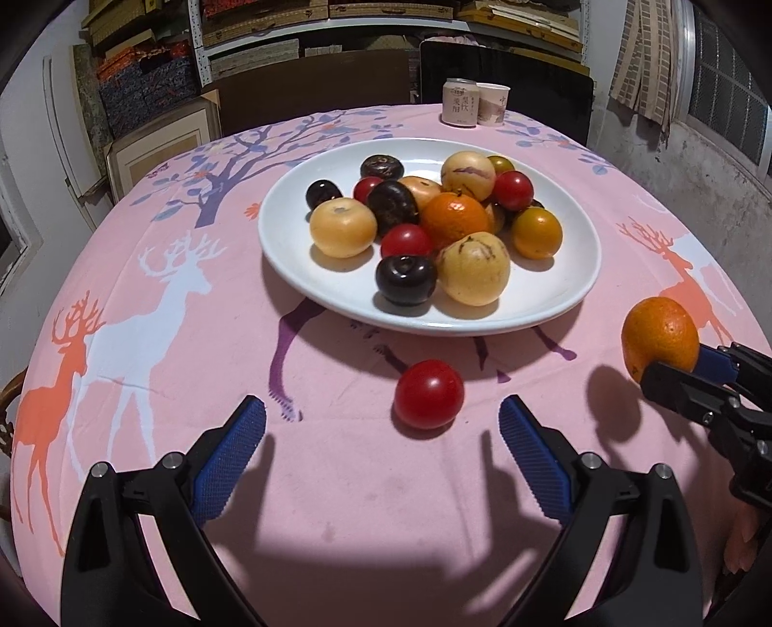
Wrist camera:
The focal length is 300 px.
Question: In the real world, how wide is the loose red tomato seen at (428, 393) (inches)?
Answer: It's about 1 in across.

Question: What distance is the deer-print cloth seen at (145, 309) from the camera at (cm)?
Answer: That's 18 cm.

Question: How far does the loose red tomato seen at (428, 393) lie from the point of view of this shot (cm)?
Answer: About 12 cm from the camera.

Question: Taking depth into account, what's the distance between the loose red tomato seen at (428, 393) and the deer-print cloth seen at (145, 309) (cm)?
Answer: That's roughly 22 cm.

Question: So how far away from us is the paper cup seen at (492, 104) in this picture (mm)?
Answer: Roughly 408 mm from the viewpoint.

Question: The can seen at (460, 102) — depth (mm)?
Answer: Depth: 397 mm.

